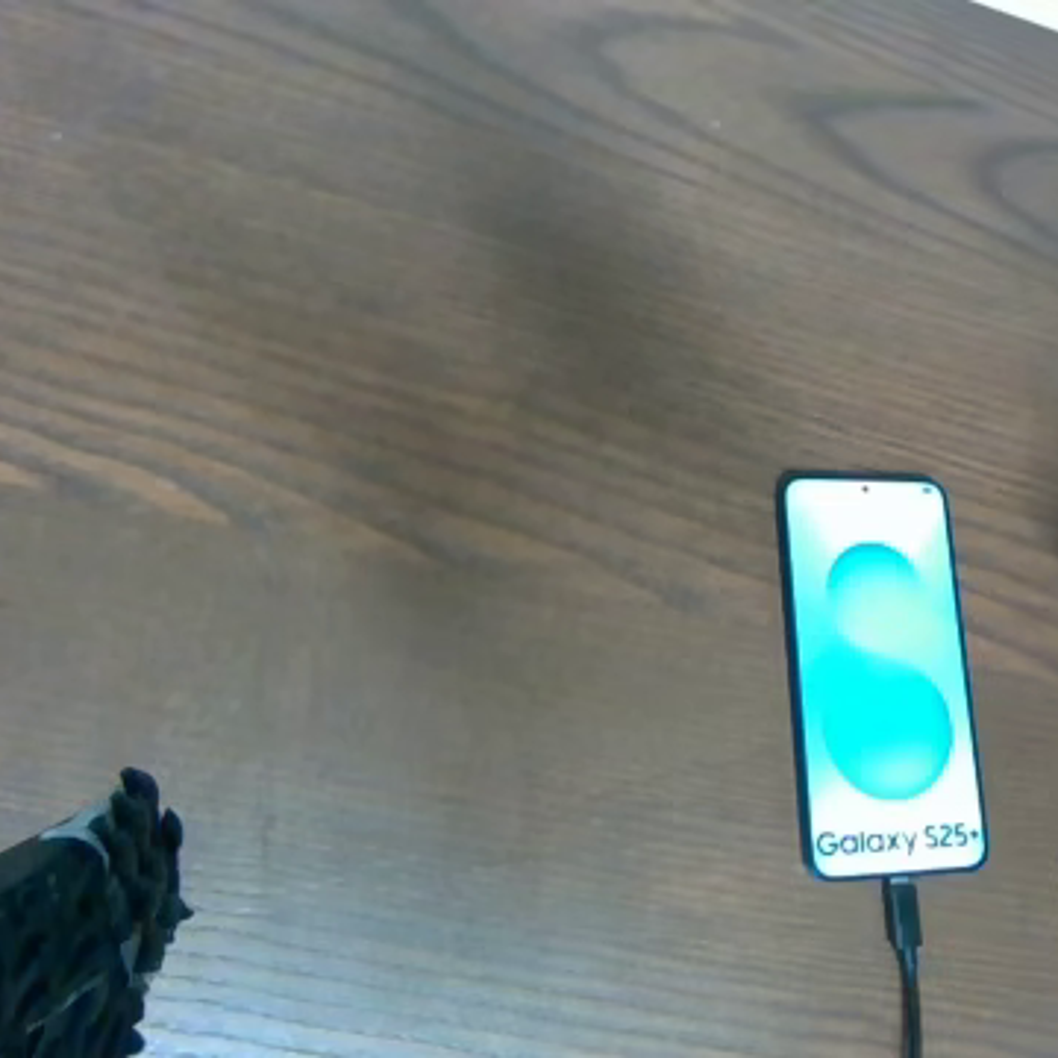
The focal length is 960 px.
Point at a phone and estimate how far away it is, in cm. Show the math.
Position in the image: (891, 792)
Edge pixels: (868, 474), (896, 873)
Size in the image = √((896 - 868)² + (873 - 474)²) = 400 px
Physical size ≈ 15.9 cm
Depth = focal length · physical size / size in the image = 960 · 15.9 / 400 = 38.2 cm
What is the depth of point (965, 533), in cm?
41.6
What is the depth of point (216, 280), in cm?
35.9
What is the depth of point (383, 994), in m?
0.312
